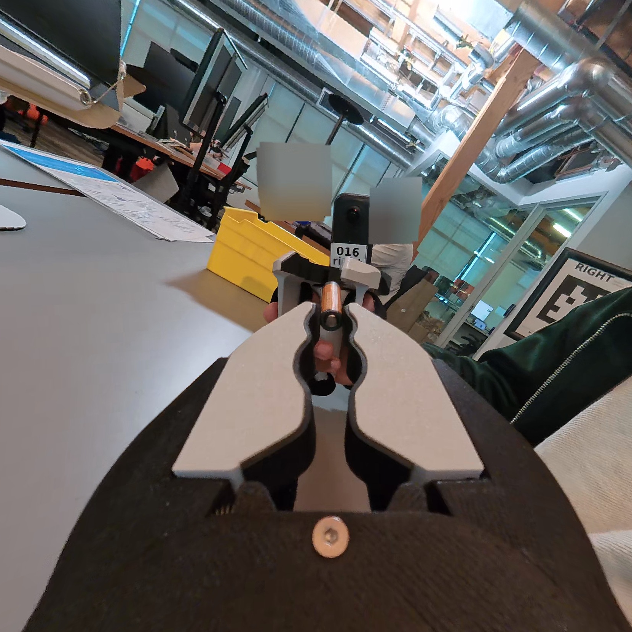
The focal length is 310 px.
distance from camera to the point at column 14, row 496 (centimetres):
13
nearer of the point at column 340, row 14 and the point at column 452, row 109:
point at column 452, row 109
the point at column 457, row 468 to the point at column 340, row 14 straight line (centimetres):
597
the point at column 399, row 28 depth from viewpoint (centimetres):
361
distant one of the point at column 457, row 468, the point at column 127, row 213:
point at column 127, row 213
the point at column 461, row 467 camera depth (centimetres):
6
